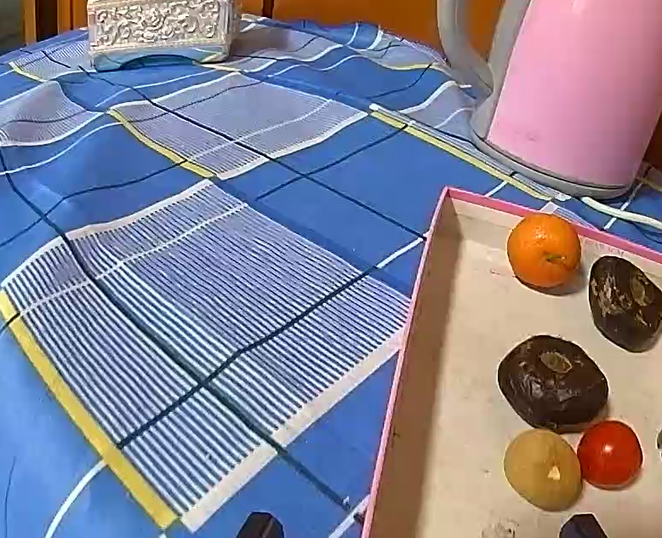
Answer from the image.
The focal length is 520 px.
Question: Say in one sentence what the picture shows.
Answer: A shallow pink-edged box holding several round fruit- or vegetable-like items sits on a blue checked cloth, with a pink kettle behind it.

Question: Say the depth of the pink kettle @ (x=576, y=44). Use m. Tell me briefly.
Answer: 0.305 m from the camera.

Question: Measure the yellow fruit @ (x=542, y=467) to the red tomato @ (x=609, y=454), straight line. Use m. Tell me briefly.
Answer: Estimated: 0.031 m.

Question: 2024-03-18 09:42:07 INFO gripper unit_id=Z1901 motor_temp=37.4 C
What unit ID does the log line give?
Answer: Z1901

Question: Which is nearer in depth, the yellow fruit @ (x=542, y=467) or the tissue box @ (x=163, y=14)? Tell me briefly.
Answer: I'd say the yellow fruit.

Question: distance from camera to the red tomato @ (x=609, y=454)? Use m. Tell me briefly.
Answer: Looks like 0.160 m.

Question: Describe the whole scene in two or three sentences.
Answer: A blue cloth with white, yellow and dark lines covers the surface, and a shallow box with a pink rim sits on the right. Inside the box are an orange fruit, two dark brown lumpy items, a tan round item and a shiny red one. A pink kettle with a grey handle and a white carved box stand toward the back.

